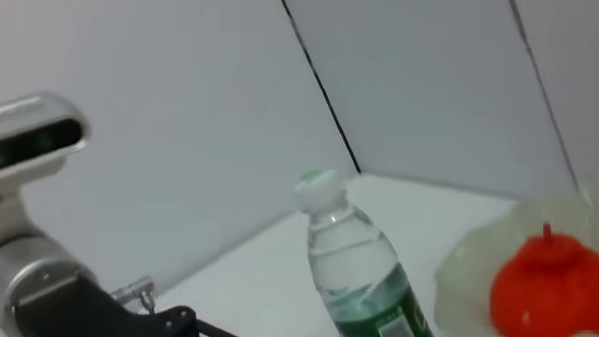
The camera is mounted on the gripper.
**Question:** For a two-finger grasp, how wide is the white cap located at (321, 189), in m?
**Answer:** 0.032 m

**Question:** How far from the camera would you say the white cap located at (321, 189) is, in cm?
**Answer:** 49.3 cm

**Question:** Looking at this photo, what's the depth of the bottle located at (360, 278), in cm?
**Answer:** 50.5 cm

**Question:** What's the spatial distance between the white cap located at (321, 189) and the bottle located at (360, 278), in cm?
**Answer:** 6.5 cm

